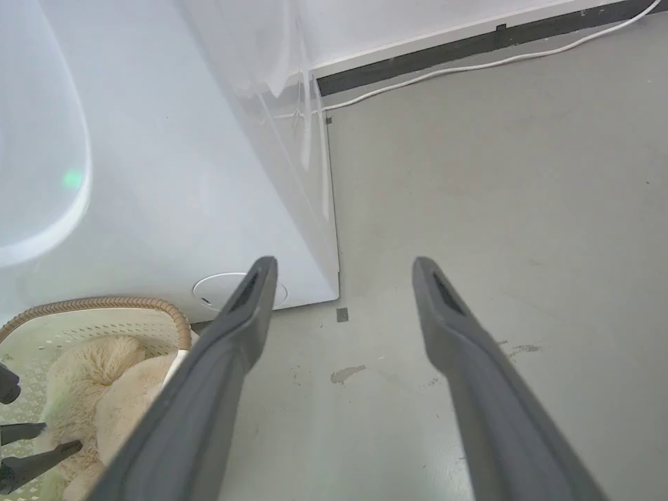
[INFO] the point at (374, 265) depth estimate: 51.5 cm.
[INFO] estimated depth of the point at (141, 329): 43.5 cm.
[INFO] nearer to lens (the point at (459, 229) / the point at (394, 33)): The point at (459, 229).
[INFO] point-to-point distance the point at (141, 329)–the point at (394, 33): 70.3 cm.
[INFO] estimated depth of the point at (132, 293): 40.8 cm.
